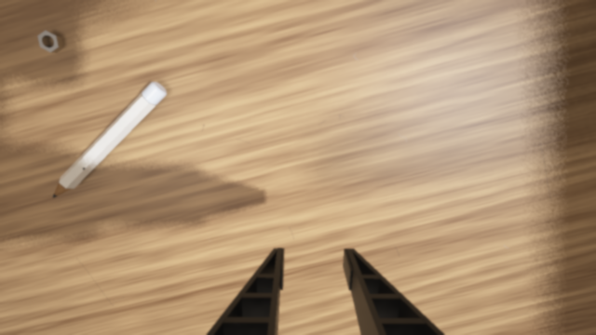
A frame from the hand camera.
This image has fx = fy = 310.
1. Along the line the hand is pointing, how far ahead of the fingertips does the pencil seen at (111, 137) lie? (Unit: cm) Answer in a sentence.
The axial distance from the jaws to the pencil seen at (111, 137) is 5.9 cm.
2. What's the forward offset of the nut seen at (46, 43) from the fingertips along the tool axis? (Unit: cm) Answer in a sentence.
The gripper's remaining advance to be level with the nut seen at (46, 43) is 6.5 cm.
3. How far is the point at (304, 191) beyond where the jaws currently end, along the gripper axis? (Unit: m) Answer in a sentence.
Moving straight along its axis, the tool tip reaches the level of the point at (304, 191) after 0.071 m.
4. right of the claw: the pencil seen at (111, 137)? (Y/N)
N.
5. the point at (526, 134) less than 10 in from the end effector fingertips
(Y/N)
Y.
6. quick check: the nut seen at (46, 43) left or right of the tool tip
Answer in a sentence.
Aligning the TCP with the nut seen at (46, 43) requires a shift to the left.
